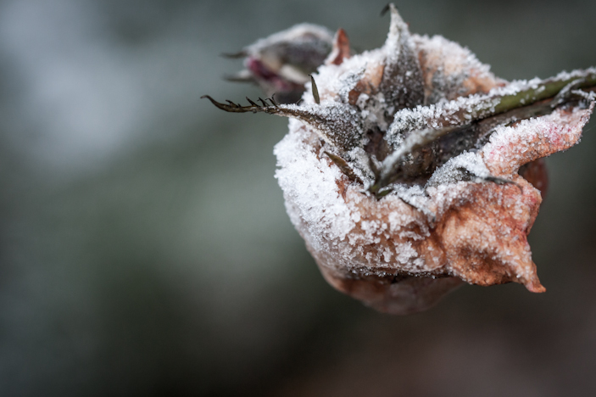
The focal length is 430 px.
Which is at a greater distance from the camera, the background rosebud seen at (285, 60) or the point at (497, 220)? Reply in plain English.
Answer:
When the background rosebud seen at (285, 60) and the point at (497, 220) are compared by camera distance, the farther is the background rosebud seen at (285, 60).
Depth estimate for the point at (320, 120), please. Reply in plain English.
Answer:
From the viewpoint of this photo, the point at (320, 120) is 1.8 inches away.
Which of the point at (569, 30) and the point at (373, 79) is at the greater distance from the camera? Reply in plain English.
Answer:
Between the point at (569, 30) and the point at (373, 79), the more distant from the lens is the point at (569, 30).
